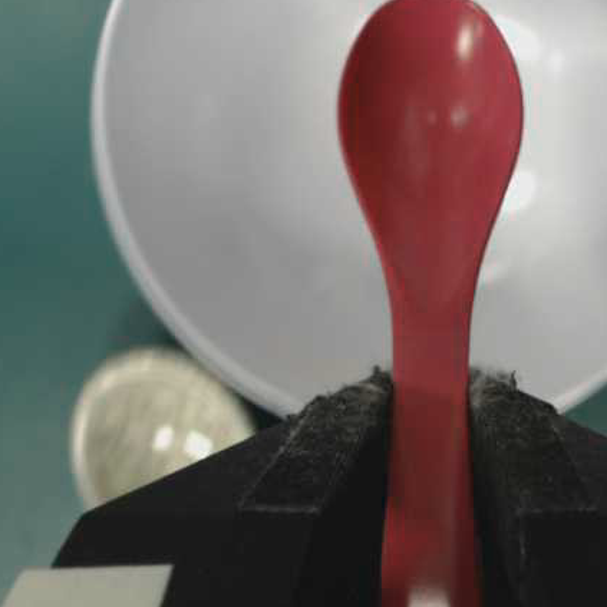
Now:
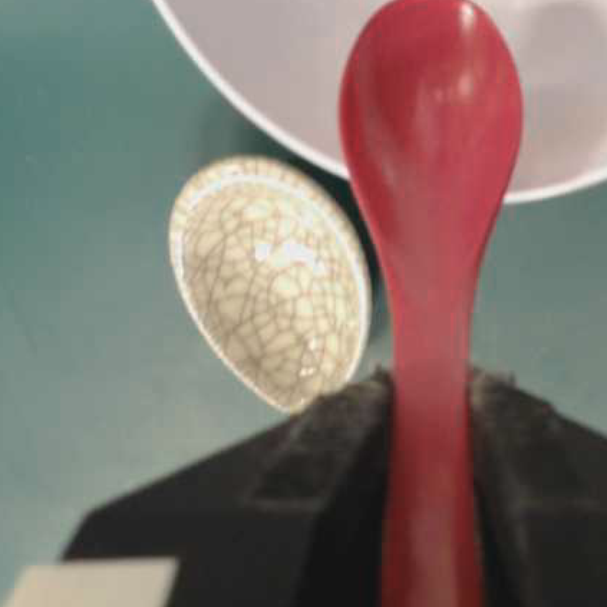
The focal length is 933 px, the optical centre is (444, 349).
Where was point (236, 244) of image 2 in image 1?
[138, 426]
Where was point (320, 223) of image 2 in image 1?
[221, 417]
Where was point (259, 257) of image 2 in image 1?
[157, 441]
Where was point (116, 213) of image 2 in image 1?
[27, 376]
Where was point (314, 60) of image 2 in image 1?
[245, 288]
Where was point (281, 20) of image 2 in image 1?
[222, 250]
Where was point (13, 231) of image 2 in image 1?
out of view
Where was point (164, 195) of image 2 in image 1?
[77, 368]
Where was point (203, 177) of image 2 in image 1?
[121, 363]
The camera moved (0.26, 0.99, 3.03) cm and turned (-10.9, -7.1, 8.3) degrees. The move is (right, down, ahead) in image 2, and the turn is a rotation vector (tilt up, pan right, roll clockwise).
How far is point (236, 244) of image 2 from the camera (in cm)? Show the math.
Same point in image 1: (138, 426)
Lens distortion: small
With the camera's turn undone = (138, 426) rotated by (10.9, 7.1, -8.3) degrees = (263, 283)
Parallax in y = 283 - 244 = 39 px
Pixels from centre = 283 - 349 = -66 px
Depth = (focal length × move down - pixels from centre × move ahead) / parallax = (933 × 0.99 - (-66) × 3.03) / 39 = (923.67 - (-199.98)) / 39 = 1123.65 / 39 = 28.8 cm
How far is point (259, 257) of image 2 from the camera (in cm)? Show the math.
Same point in image 1: (157, 441)
Lens distortion: small
With the camera's turn undone = (157, 441) rotated by (10.9, 7.1, -8.3) degrees = (283, 294)
Parallax in y = 294 - 257 = 37 px
Pixels from centre = 294 - 349 = -55 px
Depth = (focal length × move down - pixels from centre × move ahead) / parallax = (933 × 0.99 - (-55) × 3.03) / 37 = (923.67 - (-166.65)) / 37 = 1090.32 / 37 = 29.5 cm
